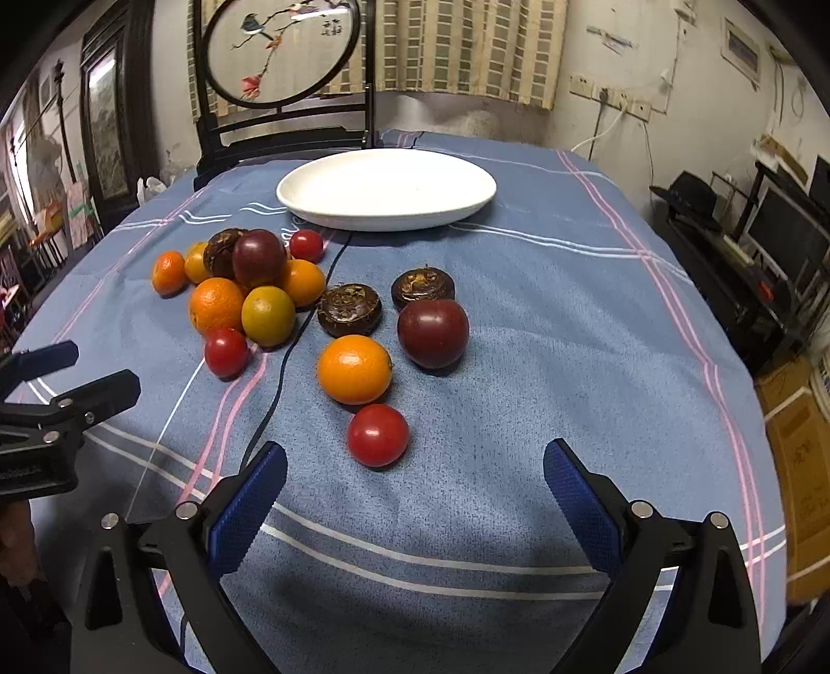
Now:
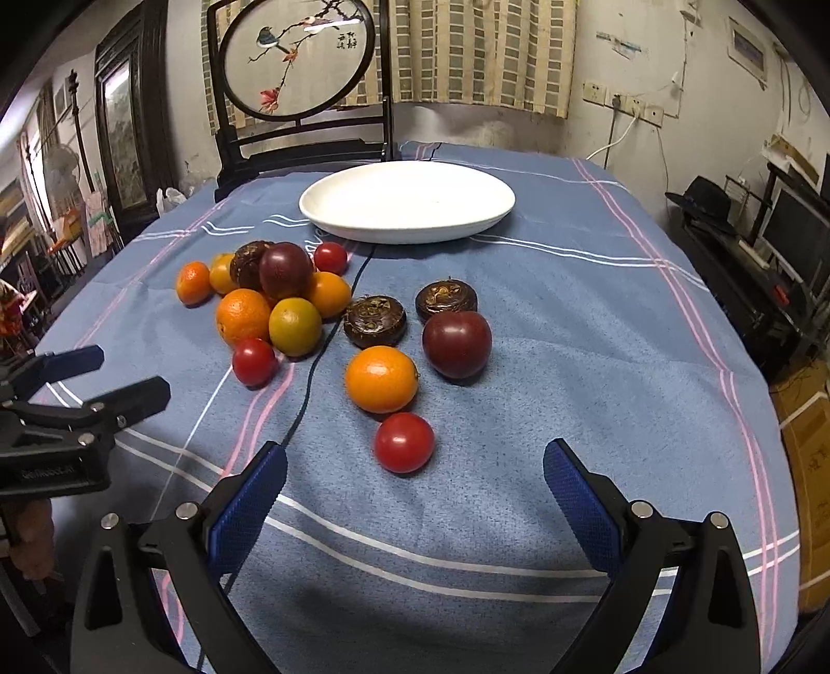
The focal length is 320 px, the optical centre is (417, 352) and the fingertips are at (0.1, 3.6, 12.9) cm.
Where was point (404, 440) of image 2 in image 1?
[377, 433]
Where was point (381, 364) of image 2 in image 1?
[354, 353]
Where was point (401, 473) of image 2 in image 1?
[376, 466]
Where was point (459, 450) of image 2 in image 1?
[435, 442]
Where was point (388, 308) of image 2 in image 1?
[363, 296]
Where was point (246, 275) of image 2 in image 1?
[219, 263]
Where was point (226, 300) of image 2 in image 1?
[200, 289]
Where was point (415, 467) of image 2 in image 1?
[390, 460]
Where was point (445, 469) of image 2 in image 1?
[420, 462]
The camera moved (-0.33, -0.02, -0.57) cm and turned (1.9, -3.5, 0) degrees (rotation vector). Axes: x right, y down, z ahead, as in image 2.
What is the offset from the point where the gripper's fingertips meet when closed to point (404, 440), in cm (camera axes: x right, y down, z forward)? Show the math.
Match in image 1: (377, 433)
Lens distortion: small
Corrected for the turn = (377, 433) rotated by (-1.9, 3.5, 0) degrees = (396, 444)
Disparity in x = 396 − 404 = -8 px, too small to triangulate
Depth ≈ 14.5 cm
Right of the camera = (x − centre x) × depth ÷ focal length = (404 − 417) × 14.5 ÷ 320 = -0.6 cm
Down from the camera = (y − centre y) × depth ÷ focal length = (440 − 352) × 14.5 ÷ 320 = 4.0 cm
From the fingertips = (right, down, depth) − fingertips = (-0.6, 4.0, 14.5) − (0.1, 3.6, 12.9) = (-0.7, 0.4, 1.6) cm
Is that point where the fingertips would close? maybe
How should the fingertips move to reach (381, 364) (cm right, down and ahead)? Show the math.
Match in image 1: (354, 353)
Lens distortion: small
Corrected for the turn = (354, 353) rotated by (-1.9, 3.5, 0) degrees = (374, 364)
Disparity in x = 374 − 381 = -7 px, too small to triangulate
Depth ≈ 16.4 cm
Right of the camera = (x − centre x) × depth ÷ focal length = (381 − 417) × 16.4 ÷ 320 = -1.8 cm
Down from the camera = (y − centre y) × depth ÷ focal length = (364 − 352) × 16.4 ÷ 320 = 0.6 cm
From the fingertips = (right, down, depth) − fingertips = (-1.8, 0.6, 16.4) − (0.1, 3.6, 12.9) = (-1.9, -3.0, 3.5) cm
Is that point where the fingertips would close? no
